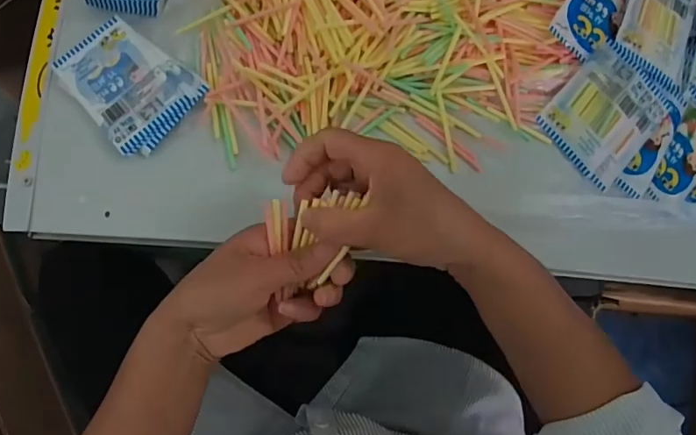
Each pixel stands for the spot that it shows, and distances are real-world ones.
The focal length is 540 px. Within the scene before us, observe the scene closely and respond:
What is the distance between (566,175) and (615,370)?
0.566 feet

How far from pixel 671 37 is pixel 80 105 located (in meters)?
0.499

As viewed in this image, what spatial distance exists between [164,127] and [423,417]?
1.097 feet

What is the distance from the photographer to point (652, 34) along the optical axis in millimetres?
393

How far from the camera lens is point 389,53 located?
39.6 centimetres

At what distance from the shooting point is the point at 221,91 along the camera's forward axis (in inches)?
15.17

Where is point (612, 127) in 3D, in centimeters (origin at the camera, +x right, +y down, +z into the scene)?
(22.5, -7.9, 40.8)

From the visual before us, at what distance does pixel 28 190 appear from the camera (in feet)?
1.180

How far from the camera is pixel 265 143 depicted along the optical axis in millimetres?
384

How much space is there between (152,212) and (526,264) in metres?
0.257

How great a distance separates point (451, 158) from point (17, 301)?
1.983 feet

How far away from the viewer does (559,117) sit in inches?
16.46

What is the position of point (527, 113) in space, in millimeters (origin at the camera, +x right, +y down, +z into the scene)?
(149, -85, 418)

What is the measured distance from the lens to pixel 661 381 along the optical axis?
2.206ft

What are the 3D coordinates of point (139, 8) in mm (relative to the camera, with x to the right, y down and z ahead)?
(-155, -170, 380)

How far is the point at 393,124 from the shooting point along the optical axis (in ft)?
1.323

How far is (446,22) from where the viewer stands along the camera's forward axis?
40.7cm
